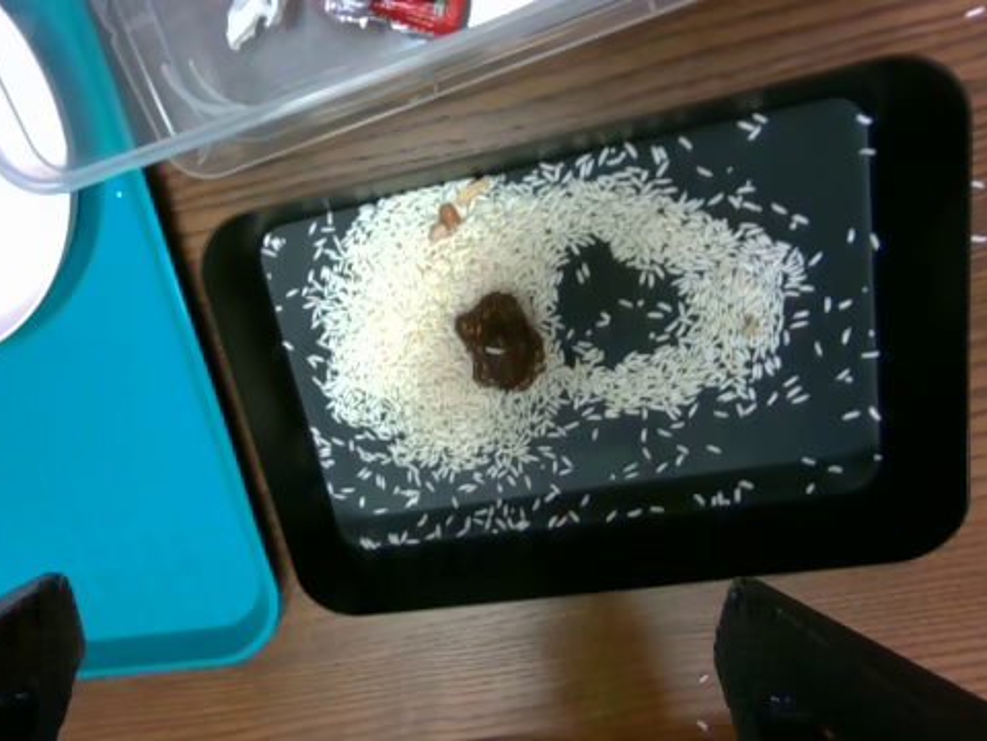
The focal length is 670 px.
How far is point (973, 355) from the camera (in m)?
0.266
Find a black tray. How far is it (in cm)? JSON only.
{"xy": [891, 513], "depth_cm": 28.2}
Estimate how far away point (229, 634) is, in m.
0.363
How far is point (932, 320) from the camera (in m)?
0.250
